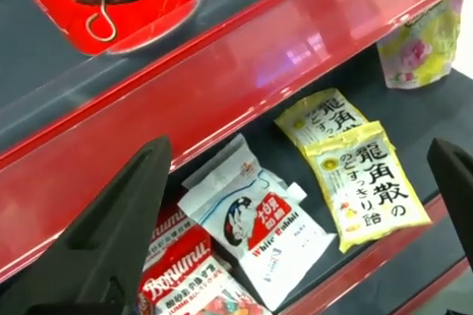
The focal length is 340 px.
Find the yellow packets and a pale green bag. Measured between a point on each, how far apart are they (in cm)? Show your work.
Yellow packets: at (364, 178), depth ≈ 52.0 cm
Pale green bag: at (420, 41), depth ≈ 56.5 cm
Difference in the image plane ≈ 25.4 cm
Depth difference = 56.5 - 52.0 = 4.5 cm
Distance = sqrt(difference in the image plane^2 + depth difference^2) = sqrt(25.4^2 + 4.5^2) = 25.8 cm
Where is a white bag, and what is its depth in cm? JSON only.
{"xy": [257, 229], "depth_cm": 50.0}
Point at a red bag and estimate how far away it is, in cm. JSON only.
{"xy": [181, 285], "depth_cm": 48.0}
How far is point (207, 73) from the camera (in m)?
0.136
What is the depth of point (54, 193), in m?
0.130
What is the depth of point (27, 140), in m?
0.122
